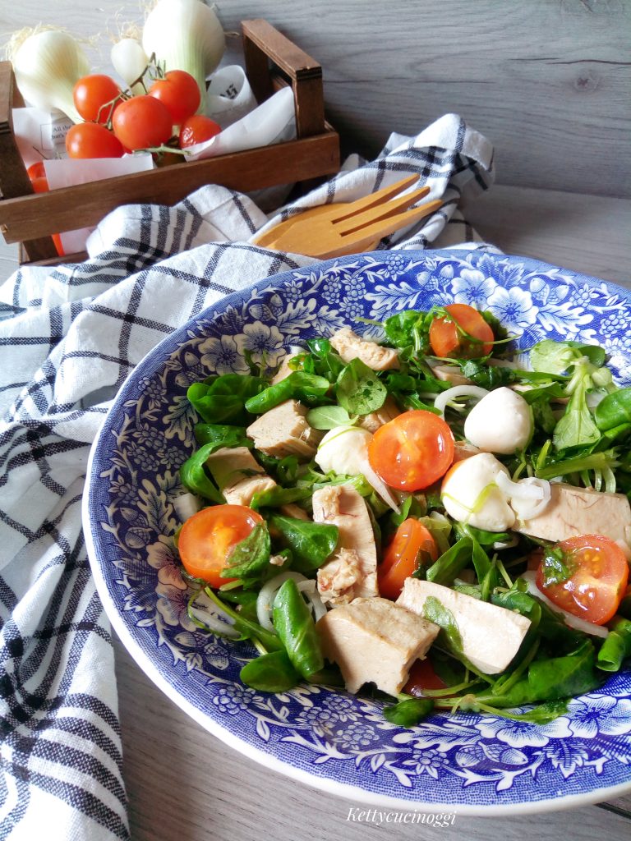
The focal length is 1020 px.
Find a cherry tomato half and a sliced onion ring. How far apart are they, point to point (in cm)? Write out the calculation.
Cherry tomato half: at (404, 557), depth ≈ 35.3 cm
Sliced onion ring: at (565, 614), depth ≈ 33.6 cm
Difference in the image plane ≈ 5.4 cm
Depth difference = 35.3 - 33.6 = 1.7 cm
Distance = √(difference in the image plane² + depth difference²) = √(5.4² + 1.7²) = 5.7 cm
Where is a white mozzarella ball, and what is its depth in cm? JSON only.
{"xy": [477, 494], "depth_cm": 35.2}
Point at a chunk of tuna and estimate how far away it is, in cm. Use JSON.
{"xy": [472, 623], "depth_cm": 32.5}
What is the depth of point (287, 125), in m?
0.559
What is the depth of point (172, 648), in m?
0.316
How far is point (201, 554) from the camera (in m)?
0.352
